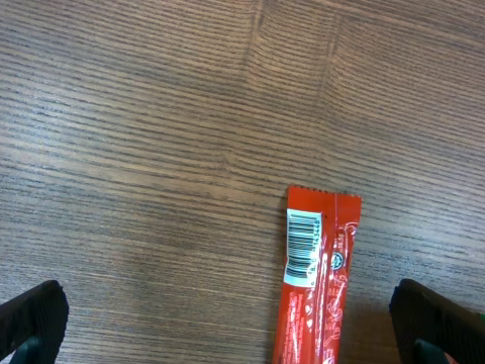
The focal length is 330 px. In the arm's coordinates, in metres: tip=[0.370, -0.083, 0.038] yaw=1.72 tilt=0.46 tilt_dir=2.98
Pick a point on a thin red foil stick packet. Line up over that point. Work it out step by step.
Thin red foil stick packet: at (323, 212)
Where the gripper would land: (212, 257)
Error right in the image ≈ 0.049 m
Error up in the image ≈ 0.021 m
Image right, in the arm's axes = (cos(yaw), sin(yaw)) = (cos(1.72), sin(1.72)) = (-0.149, 0.989)
Image up, in the arm's axes = (-sin(yaw), cos(yaw)) = (-0.989, -0.149)
Move = error right × image right + error up × image up = 0.049 × (-0.149, 0.989) + 0.021 × (-0.989, -0.149) = (-0.028, 0.045) m
New position = tip + move = (0.370, -0.083) + (-0.028, 0.045) = (0.342, -0.038) m
Distance to move = √((-0.028)² + 0.045²) = 0.053 m
Lined up already (within 0.02 m)? 0.053 ≥ 0.02, so no
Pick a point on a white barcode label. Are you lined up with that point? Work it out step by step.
White barcode label: at (303, 221)
Where the gripper would land: (212, 257)
Error right in the image ≈ 0.039 m
Error up in the image ≈ 0.016 m
Image right, in the arm's axes = (cos(yaw), sin(yaw)) = (cos(1.72), sin(1.72)) = (-0.149, 0.989)
Image up, in the arm's axes = (-sin(yaw), cos(yaw)) = (-0.989, -0.149)
Move = error right × image right + error up × image up = 0.039 × (-0.149, 0.989) + 0.016 × (-0.989, -0.149) = (-0.022, 0.036) m
New position = tip + move = (0.370, -0.083) + (-0.022, 0.036) = (0.348, -0.047) m
Distance to move = √((-0.022)² + 0.036²) = 0.042 m
Lined up (within 0.02 m)? 0.042 ≥ 0.02, so no
